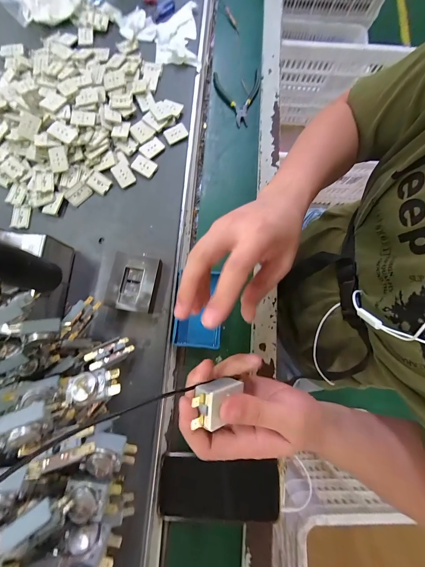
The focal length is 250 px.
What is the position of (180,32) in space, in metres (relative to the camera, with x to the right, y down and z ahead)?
(-0.062, -0.473, 0.429)

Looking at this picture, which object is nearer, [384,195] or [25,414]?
[25,414]

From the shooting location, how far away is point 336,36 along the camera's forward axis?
3.853 ft

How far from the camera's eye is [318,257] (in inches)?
14.93

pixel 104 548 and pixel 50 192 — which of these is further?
pixel 50 192

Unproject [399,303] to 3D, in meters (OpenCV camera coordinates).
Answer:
(0.187, 0.017, 0.268)

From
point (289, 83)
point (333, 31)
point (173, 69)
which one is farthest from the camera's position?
point (333, 31)

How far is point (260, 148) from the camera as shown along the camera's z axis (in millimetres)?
454

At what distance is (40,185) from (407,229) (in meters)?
0.486

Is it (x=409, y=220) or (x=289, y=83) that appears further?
(x=289, y=83)

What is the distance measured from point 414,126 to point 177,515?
532 mm

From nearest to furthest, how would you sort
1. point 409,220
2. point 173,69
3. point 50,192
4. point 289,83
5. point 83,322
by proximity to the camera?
point 409,220 → point 83,322 → point 50,192 → point 173,69 → point 289,83

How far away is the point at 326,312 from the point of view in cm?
39.1

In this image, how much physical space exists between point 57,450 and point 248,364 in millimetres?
185

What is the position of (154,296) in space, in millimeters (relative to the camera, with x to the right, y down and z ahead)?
(-86, 15, 370)

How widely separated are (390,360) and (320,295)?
126 millimetres

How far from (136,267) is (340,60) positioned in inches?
33.69

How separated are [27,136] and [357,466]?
0.605m

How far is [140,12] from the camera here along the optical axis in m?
0.407

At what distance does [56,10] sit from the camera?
391 mm

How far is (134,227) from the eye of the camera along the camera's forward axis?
0.393 m

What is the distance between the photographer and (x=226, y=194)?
454mm

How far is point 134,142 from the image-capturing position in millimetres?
404
